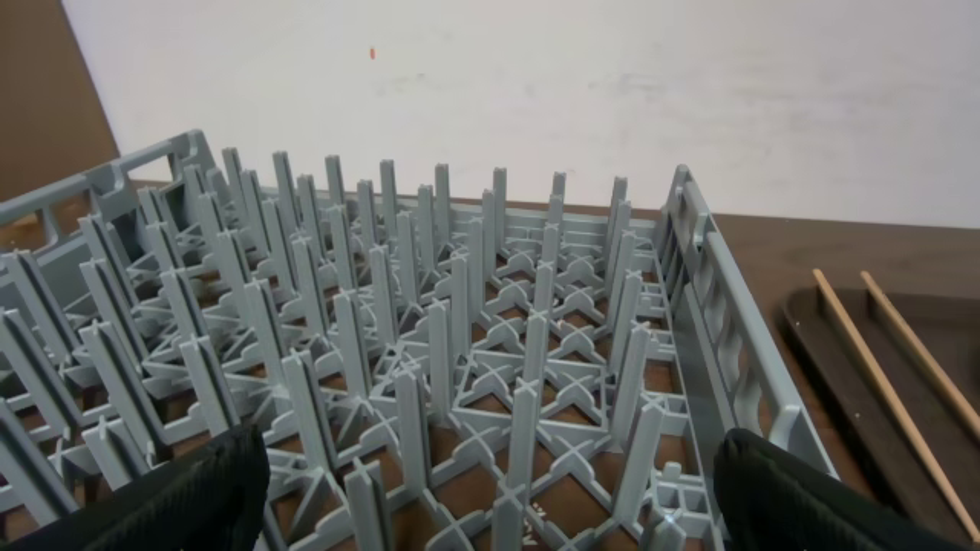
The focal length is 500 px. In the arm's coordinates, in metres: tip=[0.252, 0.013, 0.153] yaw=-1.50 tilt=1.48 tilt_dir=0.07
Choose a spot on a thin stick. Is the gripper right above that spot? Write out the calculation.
Thin stick: at (849, 329)
Going straight down, the gripper lands: below the picture
Offset right in the picture ≈ 0.274 m
Offset up in the picture ≈ 0.235 m
Picture right, in the arm's axes = (cos(yaw), sin(yaw)) = (cos(-1.50), sin(-1.50)) = (0.071, -0.997)
Picture up, in the arm's axes = (-sin(yaw), cos(yaw)) = (0.997, 0.071)
Move = offset right · picture right + offset up · picture up = 0.274 · (0.071, -0.997) + 0.235 · (0.997, 0.071) = (0.254, -0.256) m
Goal = tip + move = (0.252, 0.013) + (0.254, -0.256) = (0.506, -0.243) m
Distance to move = √(0.254² + (-0.256)²) = 0.361 m
Lined up (within 0.02 m)? 0.361 ≥ 0.02, so no
